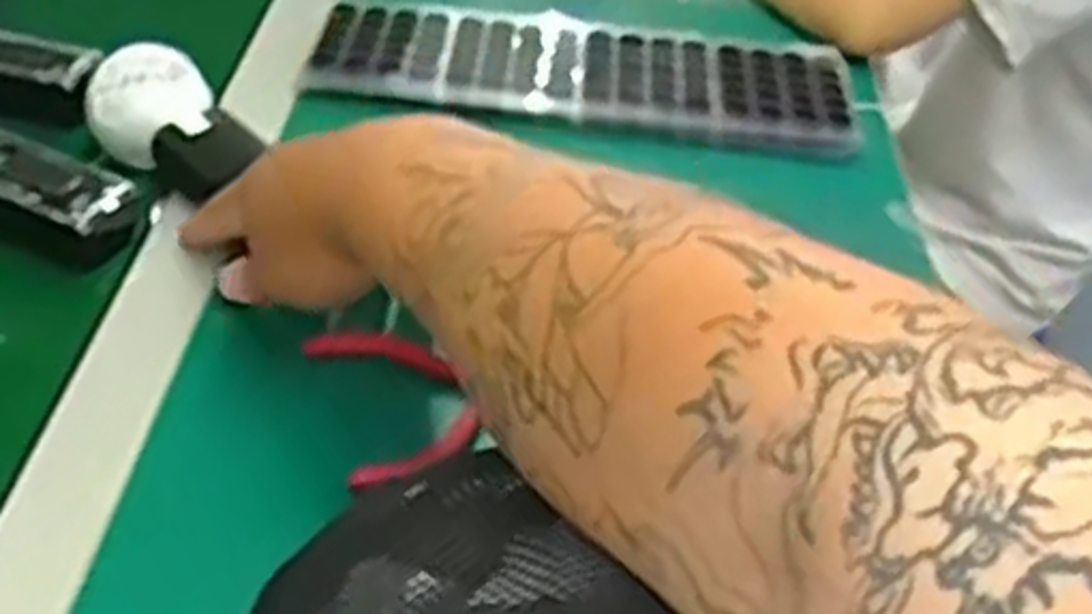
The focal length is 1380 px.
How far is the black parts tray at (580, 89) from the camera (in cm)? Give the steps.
Opposite edges: (317, 39), (854, 107)
Actual span ≈ 32.4 cm
Span in pixels = √((854 - 317)² + (107 - 39)²) = 541 px
Distance from the camera = focal length × actual span / span in pixels = 1380 × 32.4 / 541 = 82.6 cm
